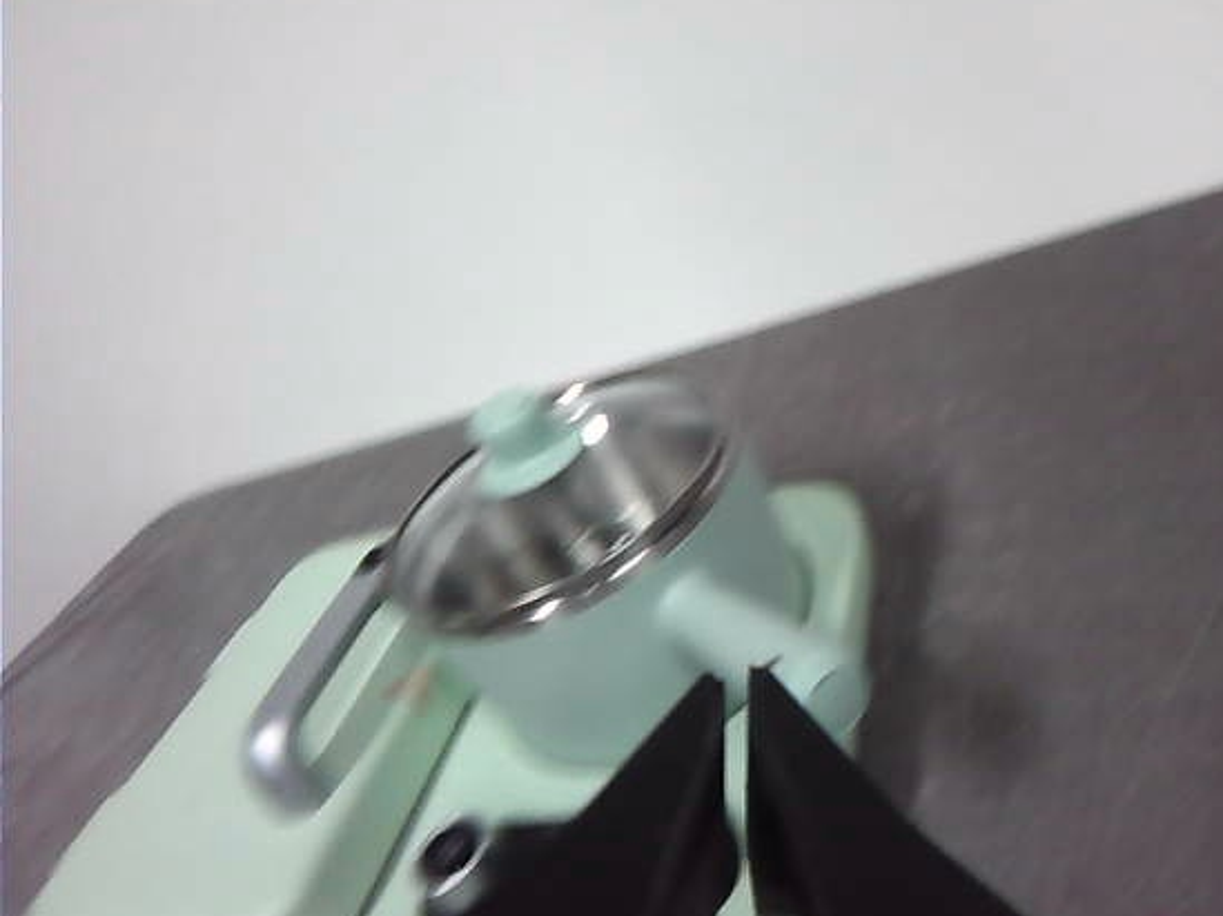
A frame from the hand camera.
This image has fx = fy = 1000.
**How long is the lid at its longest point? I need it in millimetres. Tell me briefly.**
Probably 144 millimeters.

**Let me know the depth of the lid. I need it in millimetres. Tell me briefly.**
I'd say 408 millimeters.

